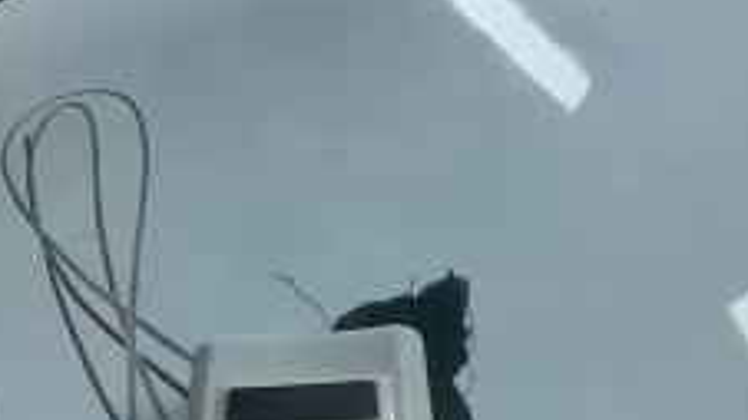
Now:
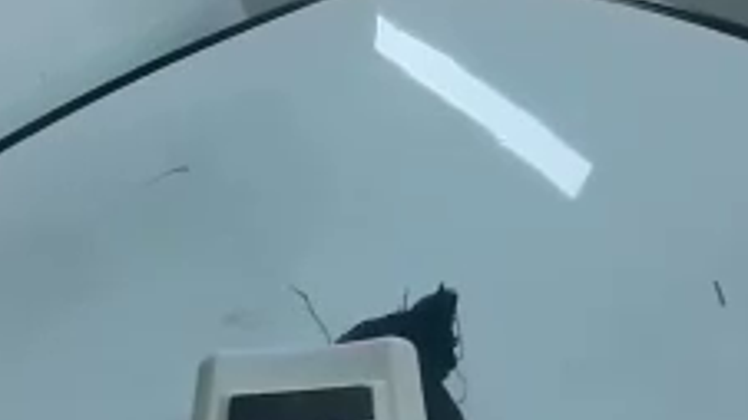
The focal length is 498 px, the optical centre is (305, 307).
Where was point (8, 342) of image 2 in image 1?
[141, 33]
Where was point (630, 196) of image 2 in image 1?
out of view
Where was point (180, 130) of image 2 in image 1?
out of view
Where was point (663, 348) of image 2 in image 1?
[560, 24]
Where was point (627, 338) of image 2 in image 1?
[539, 19]
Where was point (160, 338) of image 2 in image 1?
[257, 19]
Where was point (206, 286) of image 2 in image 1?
out of view
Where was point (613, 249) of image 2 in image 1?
out of view
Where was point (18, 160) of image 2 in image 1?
out of view
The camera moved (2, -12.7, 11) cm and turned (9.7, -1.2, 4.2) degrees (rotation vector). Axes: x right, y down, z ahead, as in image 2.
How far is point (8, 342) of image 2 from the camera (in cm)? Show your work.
Same point in image 1: (141, 33)
Lens distortion: too large to triangulate
Depth ~ 19.4 cm
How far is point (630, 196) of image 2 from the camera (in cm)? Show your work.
Same point in image 1: out of view, so can't triangulate
Depth ~ 17.2 cm
